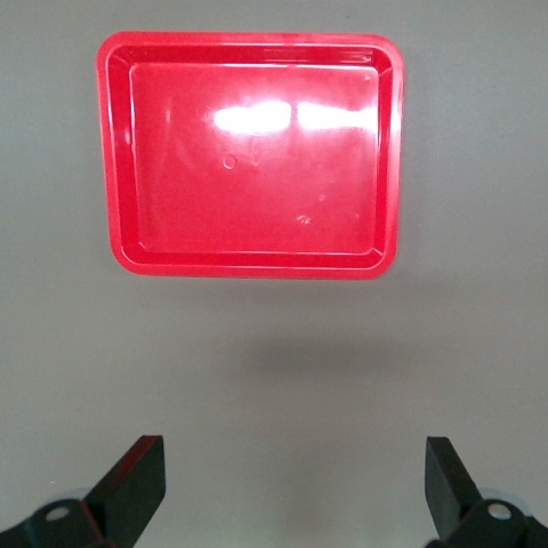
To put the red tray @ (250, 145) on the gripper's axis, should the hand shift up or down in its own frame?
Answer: It's up in the gripper's frame.
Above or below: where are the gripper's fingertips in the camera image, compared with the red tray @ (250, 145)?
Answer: In the camera image, the gripper's fingertips are below the red tray @ (250, 145).
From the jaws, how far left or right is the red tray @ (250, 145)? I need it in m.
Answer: 0.076m to the left or so.
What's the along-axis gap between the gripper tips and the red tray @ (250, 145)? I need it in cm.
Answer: 36.5cm in the pointing direction.
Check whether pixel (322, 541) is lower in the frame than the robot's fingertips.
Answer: Yes.
